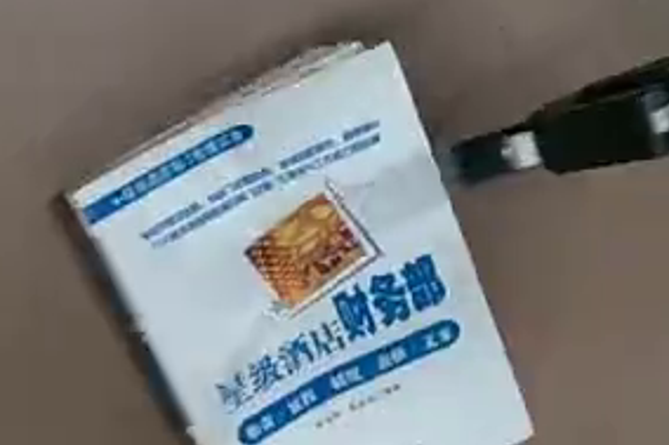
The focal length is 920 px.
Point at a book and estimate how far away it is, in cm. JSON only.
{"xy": [279, 241], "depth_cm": 45.6}
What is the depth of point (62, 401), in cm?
44.3
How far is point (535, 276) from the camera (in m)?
0.61
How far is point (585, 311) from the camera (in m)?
0.64
